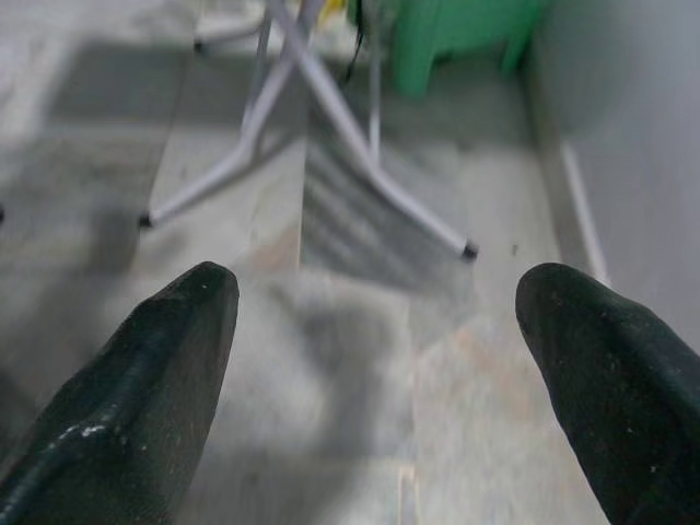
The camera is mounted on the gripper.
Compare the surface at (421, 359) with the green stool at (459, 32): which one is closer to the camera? The surface at (421, 359)
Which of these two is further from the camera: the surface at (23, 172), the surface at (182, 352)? The surface at (23, 172)
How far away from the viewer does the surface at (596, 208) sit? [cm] 75.3 cm
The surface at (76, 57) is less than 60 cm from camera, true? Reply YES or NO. NO
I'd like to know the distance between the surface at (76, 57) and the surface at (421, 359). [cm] 101.5 cm
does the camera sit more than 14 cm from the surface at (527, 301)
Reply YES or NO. NO
